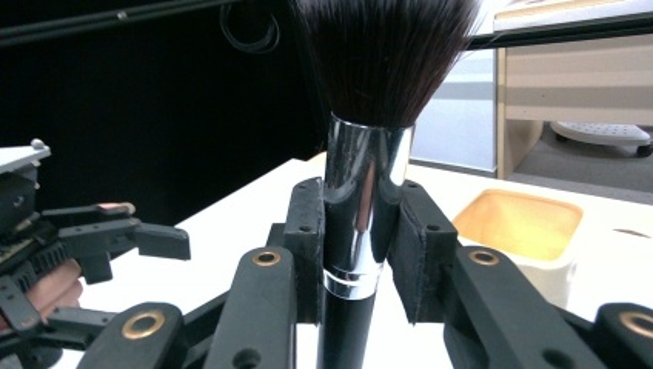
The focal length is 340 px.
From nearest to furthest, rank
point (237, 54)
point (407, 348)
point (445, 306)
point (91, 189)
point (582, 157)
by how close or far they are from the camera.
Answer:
point (445, 306)
point (407, 348)
point (91, 189)
point (237, 54)
point (582, 157)

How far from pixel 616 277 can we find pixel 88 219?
17.60 inches

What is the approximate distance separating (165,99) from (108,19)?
0.309 metres

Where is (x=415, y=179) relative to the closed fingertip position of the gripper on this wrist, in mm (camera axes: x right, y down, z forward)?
(144, -15, 459)

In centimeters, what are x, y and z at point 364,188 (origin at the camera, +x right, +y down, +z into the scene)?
(0.9, 0.1, 8.1)

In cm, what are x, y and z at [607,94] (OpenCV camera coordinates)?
(97.1, -30.9, 114.4)

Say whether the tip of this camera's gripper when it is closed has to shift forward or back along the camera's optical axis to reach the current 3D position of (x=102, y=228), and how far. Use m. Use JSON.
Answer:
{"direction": "forward", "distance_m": 0.120}

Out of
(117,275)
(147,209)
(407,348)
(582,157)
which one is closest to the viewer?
(407,348)

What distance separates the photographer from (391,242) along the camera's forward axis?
95 mm

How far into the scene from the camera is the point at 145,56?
1201mm

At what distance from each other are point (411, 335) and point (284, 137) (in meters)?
1.498

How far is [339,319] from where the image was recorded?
0.338 ft

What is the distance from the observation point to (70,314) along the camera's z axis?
16.9 cm

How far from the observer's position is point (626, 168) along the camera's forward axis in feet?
4.772

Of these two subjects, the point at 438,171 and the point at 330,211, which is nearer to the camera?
the point at 330,211

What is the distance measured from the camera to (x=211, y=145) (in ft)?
4.788

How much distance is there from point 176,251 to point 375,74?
0.227 m

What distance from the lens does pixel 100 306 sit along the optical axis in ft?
1.384

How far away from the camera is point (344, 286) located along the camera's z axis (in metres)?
0.095

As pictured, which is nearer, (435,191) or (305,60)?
(435,191)

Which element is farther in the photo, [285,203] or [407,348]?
[285,203]

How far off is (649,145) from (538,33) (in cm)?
102.5

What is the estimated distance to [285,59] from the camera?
1.610 meters

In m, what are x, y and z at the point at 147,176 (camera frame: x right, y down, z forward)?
(-0.691, -0.031, 1.289)

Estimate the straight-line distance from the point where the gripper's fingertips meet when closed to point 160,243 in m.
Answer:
0.187

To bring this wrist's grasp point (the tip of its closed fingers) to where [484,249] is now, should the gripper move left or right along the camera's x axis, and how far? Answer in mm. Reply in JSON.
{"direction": "right", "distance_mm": 27}

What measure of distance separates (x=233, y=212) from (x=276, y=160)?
1.174m
